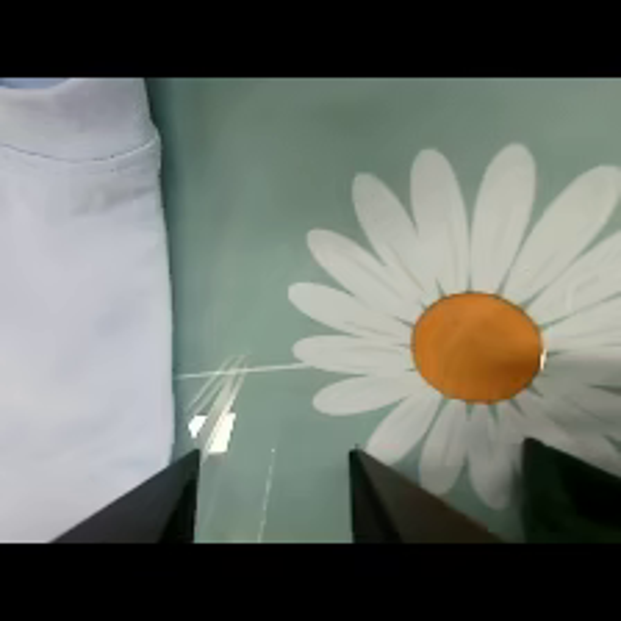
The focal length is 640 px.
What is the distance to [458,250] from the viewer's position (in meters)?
0.173

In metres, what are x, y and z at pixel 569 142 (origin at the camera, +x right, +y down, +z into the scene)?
(0.071, -0.048, 0.151)

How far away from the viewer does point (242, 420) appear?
24.4cm

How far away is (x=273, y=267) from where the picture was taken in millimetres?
205

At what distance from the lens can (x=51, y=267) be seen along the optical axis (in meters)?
0.249

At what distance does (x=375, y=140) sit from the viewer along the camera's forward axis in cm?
17.2

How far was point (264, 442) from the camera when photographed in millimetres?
244

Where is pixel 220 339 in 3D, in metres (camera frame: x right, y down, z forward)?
(-0.018, -0.002, 0.231)

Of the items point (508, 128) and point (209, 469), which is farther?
point (209, 469)

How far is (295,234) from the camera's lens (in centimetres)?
19.5

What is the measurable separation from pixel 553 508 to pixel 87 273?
0.177 meters

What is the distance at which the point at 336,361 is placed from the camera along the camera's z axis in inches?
8.24

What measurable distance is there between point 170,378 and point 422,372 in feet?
0.336

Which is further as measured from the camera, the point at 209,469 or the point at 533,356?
the point at 209,469

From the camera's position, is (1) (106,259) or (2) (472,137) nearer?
(2) (472,137)

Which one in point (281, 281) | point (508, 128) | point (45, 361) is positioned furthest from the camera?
point (45, 361)

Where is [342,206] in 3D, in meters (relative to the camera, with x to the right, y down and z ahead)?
(0.021, -0.040, 0.184)

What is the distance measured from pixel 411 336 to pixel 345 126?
2.50 inches

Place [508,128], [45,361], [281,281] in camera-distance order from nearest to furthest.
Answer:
[508,128] < [281,281] < [45,361]

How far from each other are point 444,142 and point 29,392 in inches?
8.46

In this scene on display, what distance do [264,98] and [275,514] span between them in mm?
161

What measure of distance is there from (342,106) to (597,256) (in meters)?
0.077

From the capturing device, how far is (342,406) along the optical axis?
21.7cm
